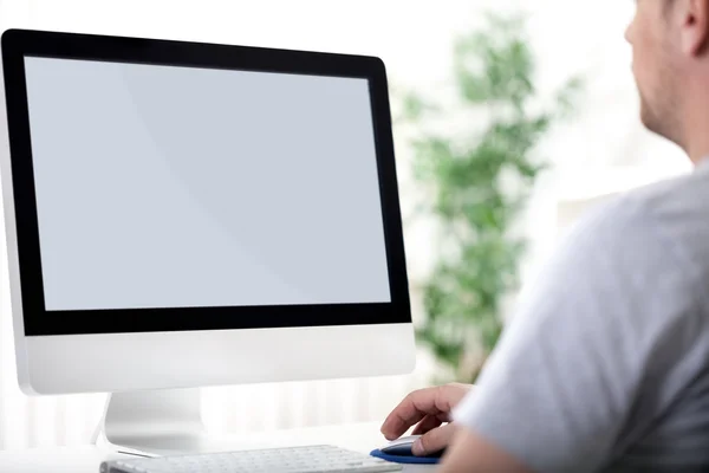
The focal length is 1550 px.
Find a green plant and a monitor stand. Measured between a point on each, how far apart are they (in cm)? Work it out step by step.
Green plant: at (481, 189), depth ~ 433.8 cm
Monitor stand: at (156, 423), depth ~ 179.0 cm
Gap across the image ~ 67.9 cm
Depth gap = 433.8 - 179.0 = 254.8 cm
Total distance = sqrt(gap across the image**2 + depth gap**2) = sqrt(67.9**2 + 254.8**2) = 263.7 cm
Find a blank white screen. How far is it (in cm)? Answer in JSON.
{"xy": [202, 188], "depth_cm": 174.5}
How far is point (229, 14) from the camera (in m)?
4.023
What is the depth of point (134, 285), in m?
1.676
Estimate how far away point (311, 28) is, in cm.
417.8
